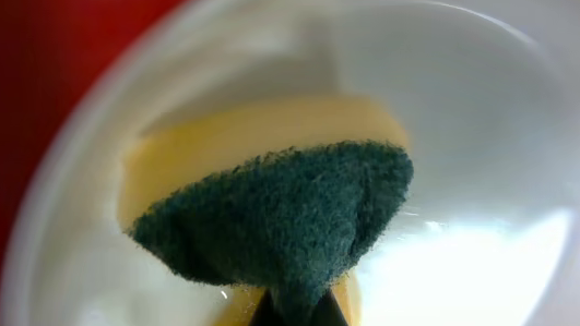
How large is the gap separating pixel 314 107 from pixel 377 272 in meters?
0.058

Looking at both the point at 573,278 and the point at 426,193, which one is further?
the point at 573,278

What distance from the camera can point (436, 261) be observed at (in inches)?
4.46

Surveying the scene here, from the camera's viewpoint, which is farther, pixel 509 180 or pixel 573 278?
pixel 573 278

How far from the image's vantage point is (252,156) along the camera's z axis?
0.085 meters

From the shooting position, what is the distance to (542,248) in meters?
0.128

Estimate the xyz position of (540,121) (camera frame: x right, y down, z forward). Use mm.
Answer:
(81, -13, 111)

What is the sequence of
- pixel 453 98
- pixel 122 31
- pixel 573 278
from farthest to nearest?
pixel 573 278
pixel 453 98
pixel 122 31

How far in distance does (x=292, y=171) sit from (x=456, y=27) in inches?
2.31

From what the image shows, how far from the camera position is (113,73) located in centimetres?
8.0

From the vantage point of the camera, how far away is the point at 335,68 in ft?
0.295

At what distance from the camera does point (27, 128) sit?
0.079 m

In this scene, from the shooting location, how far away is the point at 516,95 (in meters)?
0.105

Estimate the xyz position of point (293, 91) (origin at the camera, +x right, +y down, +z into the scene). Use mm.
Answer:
(1, -18, 90)

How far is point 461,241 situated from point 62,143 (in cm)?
11.6

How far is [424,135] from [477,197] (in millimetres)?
30

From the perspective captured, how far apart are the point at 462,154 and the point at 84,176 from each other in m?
0.103

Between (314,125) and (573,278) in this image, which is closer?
(314,125)

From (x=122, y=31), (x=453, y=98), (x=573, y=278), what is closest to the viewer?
(x=122, y=31)

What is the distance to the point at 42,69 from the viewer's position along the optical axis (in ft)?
0.253

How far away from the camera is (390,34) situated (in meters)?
0.089

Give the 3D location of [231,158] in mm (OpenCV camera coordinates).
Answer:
(-14, -1, 85)
